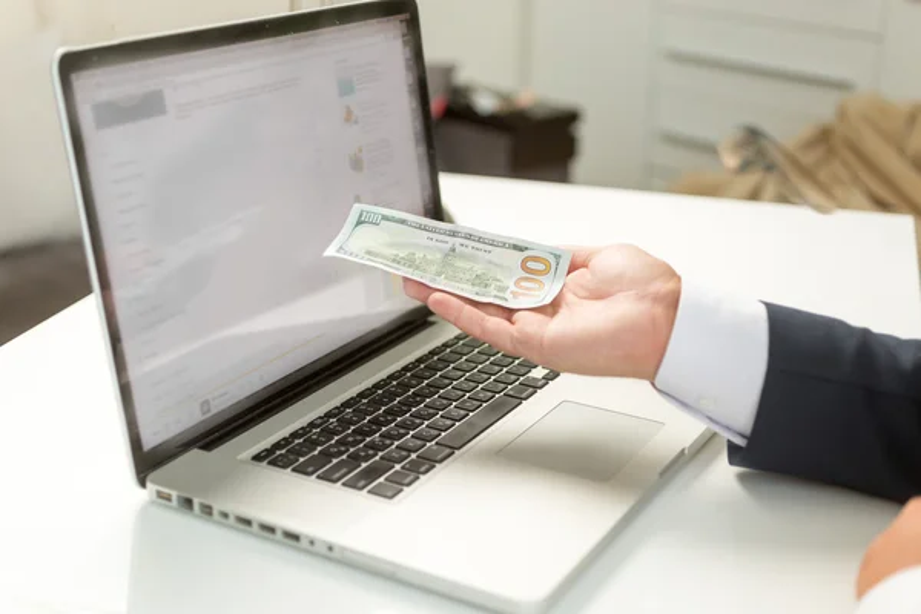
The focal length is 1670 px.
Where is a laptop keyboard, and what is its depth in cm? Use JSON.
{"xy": [409, 419], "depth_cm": 105.1}
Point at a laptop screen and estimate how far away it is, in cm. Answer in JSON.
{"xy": [244, 206], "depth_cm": 104.6}
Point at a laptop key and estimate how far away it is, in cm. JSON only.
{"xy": [479, 422], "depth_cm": 105.4}
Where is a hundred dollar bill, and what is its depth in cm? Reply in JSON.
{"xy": [453, 257], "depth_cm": 111.6}
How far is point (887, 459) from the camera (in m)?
0.999
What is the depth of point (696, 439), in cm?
105.3
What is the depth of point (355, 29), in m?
1.130
